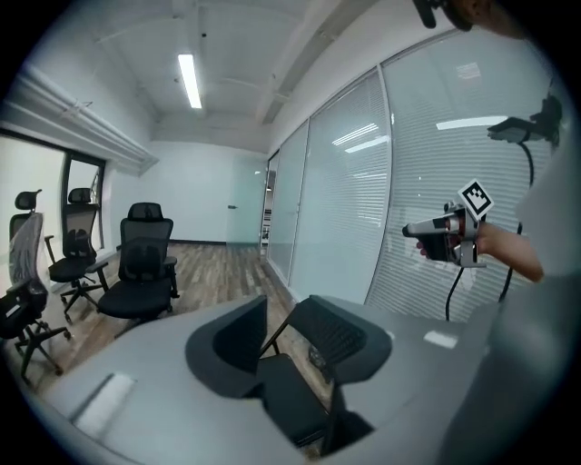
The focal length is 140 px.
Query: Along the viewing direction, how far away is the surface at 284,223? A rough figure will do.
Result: 2.16m or so.
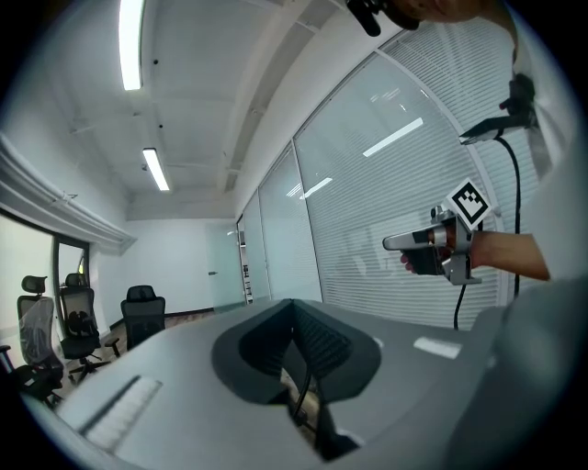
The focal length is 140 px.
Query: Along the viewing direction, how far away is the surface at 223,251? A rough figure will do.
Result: 3.69m or so.
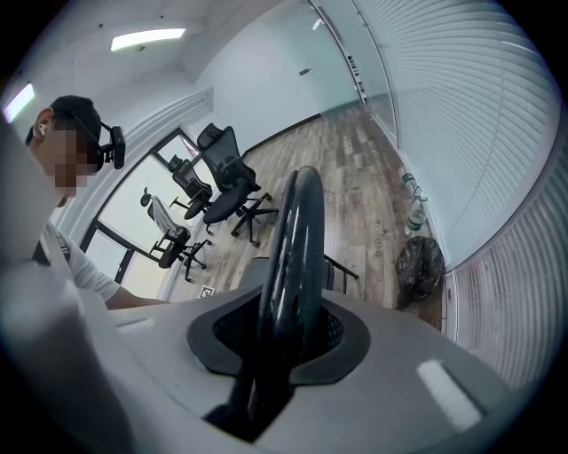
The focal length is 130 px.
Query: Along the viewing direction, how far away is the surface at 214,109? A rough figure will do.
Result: 2.72m or so.
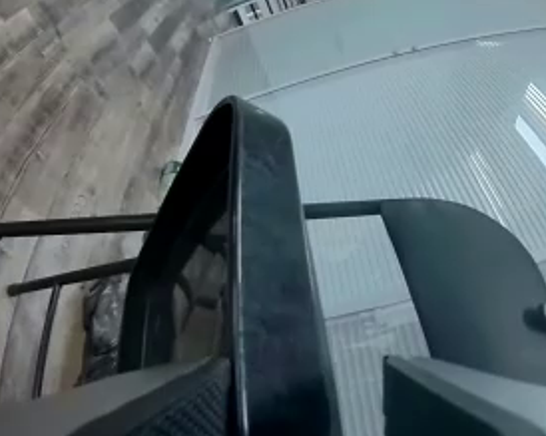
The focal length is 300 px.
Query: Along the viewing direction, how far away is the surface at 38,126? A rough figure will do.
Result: 0.72m or so.
